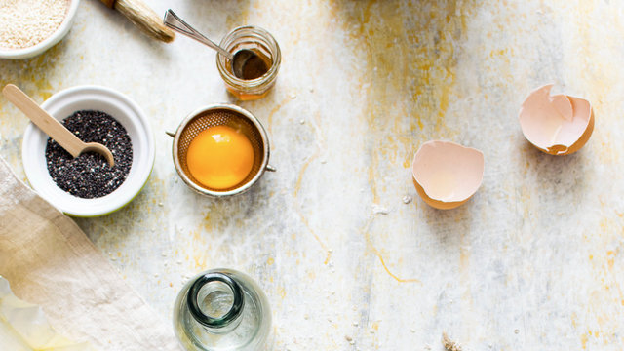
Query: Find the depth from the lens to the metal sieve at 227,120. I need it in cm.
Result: 55.9
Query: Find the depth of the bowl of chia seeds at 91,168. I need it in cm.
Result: 55.2
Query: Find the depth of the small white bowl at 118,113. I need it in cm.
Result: 55.7
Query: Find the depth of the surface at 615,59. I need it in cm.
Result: 58.0
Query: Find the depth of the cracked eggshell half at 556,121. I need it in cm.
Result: 56.8
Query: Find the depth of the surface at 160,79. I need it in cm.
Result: 57.3
